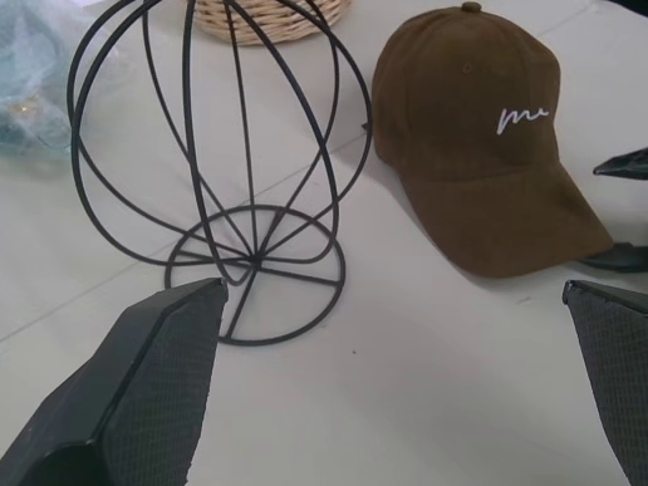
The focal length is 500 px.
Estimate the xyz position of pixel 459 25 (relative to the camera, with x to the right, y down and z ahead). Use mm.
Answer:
(99, -160, 362)

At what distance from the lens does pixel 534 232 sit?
34.6cm

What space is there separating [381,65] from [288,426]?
0.286m

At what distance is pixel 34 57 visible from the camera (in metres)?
0.427

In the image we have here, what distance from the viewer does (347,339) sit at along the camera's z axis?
0.305m

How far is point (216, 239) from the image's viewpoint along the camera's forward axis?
35.8 cm

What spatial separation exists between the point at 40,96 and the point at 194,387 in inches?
15.79

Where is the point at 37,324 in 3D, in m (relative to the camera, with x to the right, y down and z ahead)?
(-0.177, 0.051, 0.312)

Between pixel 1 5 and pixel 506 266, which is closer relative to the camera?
pixel 506 266

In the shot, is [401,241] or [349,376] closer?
[349,376]

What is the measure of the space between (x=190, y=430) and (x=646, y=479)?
0.236ft

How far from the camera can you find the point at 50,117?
0.393m

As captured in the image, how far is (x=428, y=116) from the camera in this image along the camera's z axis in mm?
365

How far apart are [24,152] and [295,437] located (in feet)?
1.039

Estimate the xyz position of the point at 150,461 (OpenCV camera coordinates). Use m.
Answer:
(-0.023, 0.030, 0.067)

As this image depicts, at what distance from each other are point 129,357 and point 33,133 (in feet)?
1.265

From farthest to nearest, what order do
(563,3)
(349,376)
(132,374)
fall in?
1. (563,3)
2. (349,376)
3. (132,374)

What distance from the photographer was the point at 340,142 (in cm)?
43.4

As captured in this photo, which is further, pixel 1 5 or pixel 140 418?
pixel 1 5

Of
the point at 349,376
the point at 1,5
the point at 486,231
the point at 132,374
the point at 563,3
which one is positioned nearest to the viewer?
the point at 132,374

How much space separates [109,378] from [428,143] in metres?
0.339

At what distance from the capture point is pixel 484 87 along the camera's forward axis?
0.346 m

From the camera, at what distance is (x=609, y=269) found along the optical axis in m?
0.345
